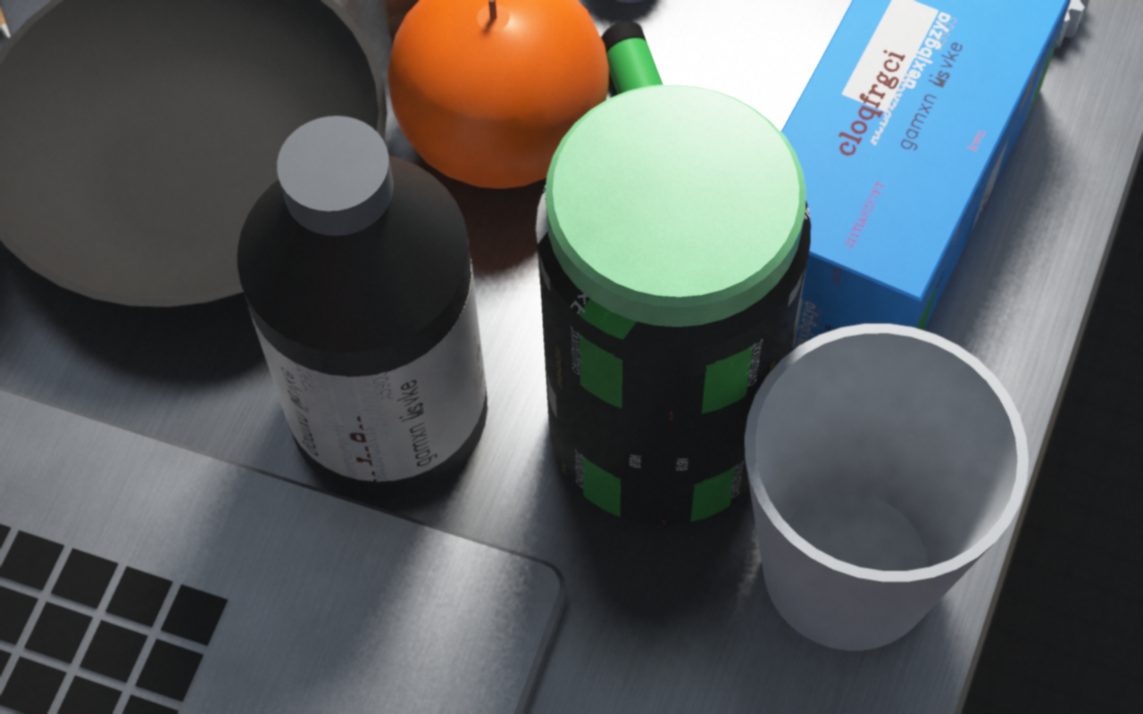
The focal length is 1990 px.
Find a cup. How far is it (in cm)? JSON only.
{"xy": [878, 478], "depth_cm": 64.0}
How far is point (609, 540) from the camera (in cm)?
64.9
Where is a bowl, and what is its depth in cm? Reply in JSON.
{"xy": [162, 134], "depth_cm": 71.7}
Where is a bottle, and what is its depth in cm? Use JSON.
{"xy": [366, 311], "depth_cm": 55.5}
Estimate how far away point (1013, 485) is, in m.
0.56
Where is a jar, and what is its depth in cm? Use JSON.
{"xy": [666, 294], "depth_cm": 51.7}
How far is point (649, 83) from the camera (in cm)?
70.9
